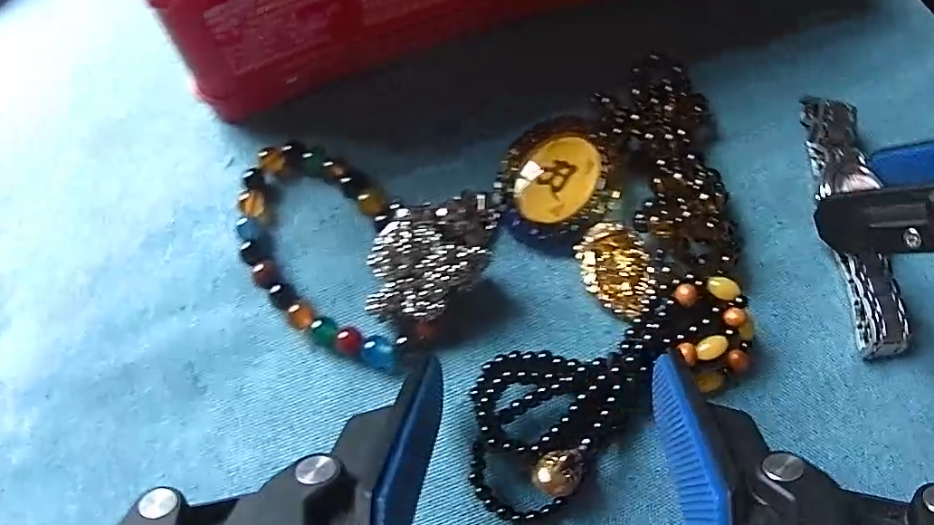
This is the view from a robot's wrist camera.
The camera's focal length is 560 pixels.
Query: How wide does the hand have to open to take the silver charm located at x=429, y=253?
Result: 2.9cm wide.
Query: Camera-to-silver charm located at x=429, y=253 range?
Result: Approximately 13.3cm.
